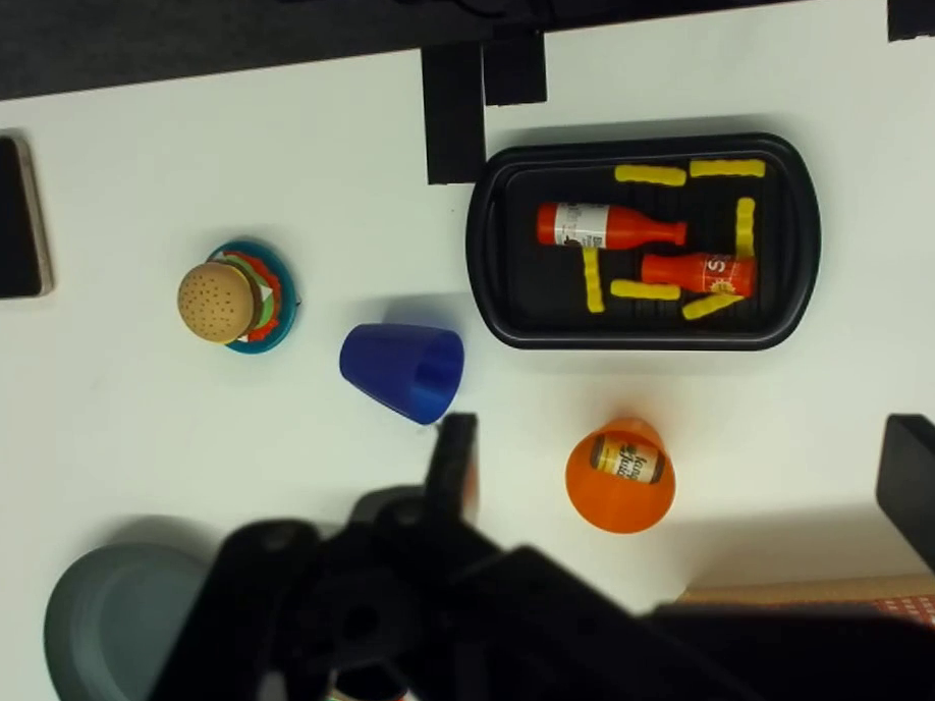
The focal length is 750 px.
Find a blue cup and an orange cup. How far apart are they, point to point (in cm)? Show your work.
Blue cup: at (400, 371), depth ≈ 56.6 cm
Orange cup: at (618, 503), depth ≈ 54.9 cm
Difference across the image ≈ 19.0 cm
Depth difference = 56.6 − 54.9 = 1.7 cm
Total distance = √(difference across the image² + depth difference²) = √(19.0² + 1.7²) = 19.1 cm
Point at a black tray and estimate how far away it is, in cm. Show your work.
Pixel: (538, 290)
Opposite edges: (465, 241), (821, 241)
Span in pixels = 821 − 465 = 356 px
Real span ≈ 26.0 cm
Distance = focal length × real span ÷ span in pixels = 750 × 26.0 ÷ 356 = 54.8 cm
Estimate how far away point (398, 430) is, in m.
0.654
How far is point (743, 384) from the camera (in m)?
0.577
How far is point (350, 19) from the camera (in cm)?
138.6
